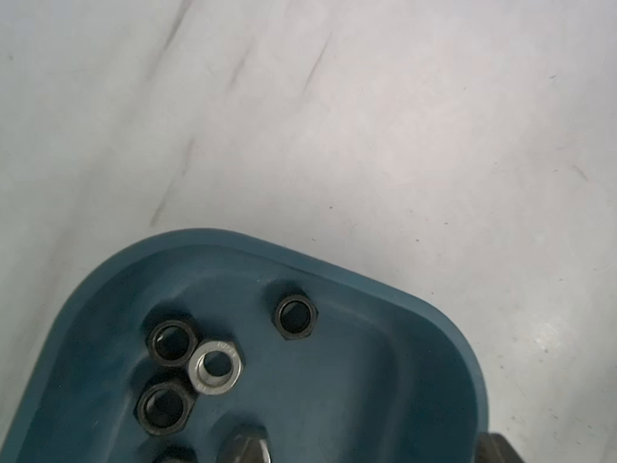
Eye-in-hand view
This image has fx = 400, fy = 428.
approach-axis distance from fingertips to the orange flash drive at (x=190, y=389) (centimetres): orange flash drive not found
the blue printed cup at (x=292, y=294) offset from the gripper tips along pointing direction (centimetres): not in view
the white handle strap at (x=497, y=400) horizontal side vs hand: not in this picture
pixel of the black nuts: (x=165, y=408)
